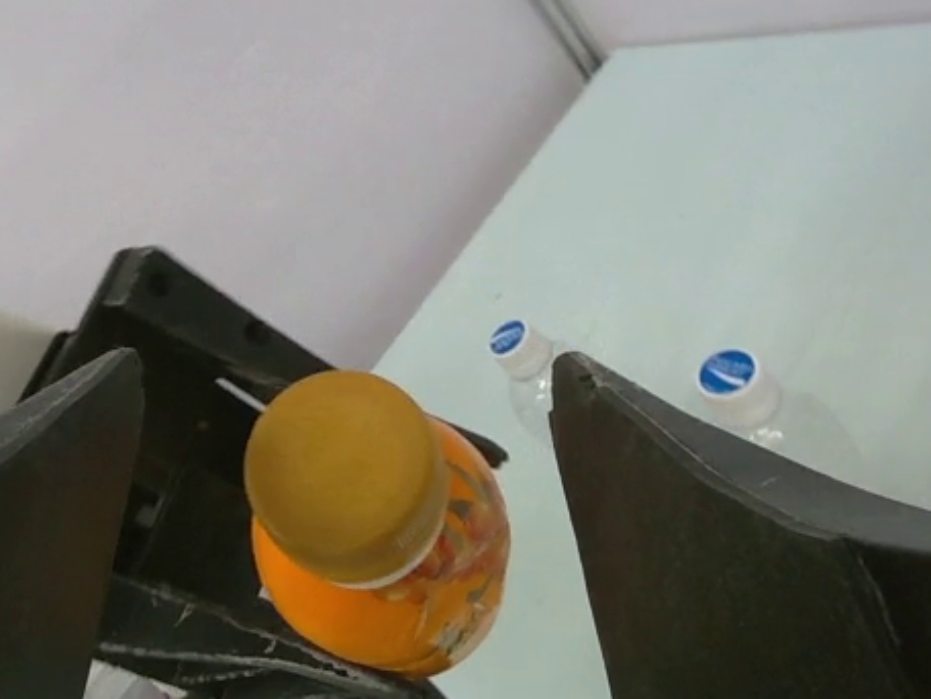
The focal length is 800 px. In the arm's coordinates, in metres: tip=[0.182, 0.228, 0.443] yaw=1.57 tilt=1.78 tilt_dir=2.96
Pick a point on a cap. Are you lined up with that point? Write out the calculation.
Cap: pixel (348, 475)
Where the gripper would land if lowered straight down: (381, 404)
Error right in the picture: about -0.009 m
Error up in the picture: about -0.012 m
Picture right, in the arm's axes = (cos(yaw), sin(yaw)) = (cos(1.57), sin(1.57)) = (0.001, 1.000)
Picture up, in the arm's axes = (-sin(yaw), cos(yaw)) = (-1.000, 0.001)
Move = error right * picture right + error up * picture up = -0.009 * (0.001, 1.000) + (-0.012) * (-1.000, 0.001) = (0.012, -0.009) m
Target = tip + move = (0.182, 0.228) + (0.012, -0.009) = (0.194, 0.219) m
Distance to move = sqrt(0.012^2 + (-0.009)^2) = 0.015 m
Lined up (within 0.02 m)? 0.015 < 0.02, so yes
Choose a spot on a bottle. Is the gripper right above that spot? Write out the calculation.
Bottle: pixel (378, 530)
Where the gripper would land if lowered straight down: (381, 404)
Error right in the picture: about -0.008 m
Error up in the picture: about -0.021 m
Picture right, in the arm's axes = (cos(yaw), sin(yaw)) = (cos(1.57), sin(1.57)) = (0.001, 1.000)
Picture up, in the arm's axes = (-sin(yaw), cos(yaw)) = (-1.000, 0.001)
Move = error right * picture right + error up * picture up = -0.008 * (0.001, 1.000) + (-0.021) * (-1.000, 0.001) = (0.021, -0.008) m
Target = tip + move = (0.182, 0.228) + (0.021, -0.008) = (0.203, 0.220) m
Distance to move = sqrt(0.021^2 + (-0.008)^2) = 0.022 m
Lined up (within 0.02 m)? 0.022 >= 0.02, so no
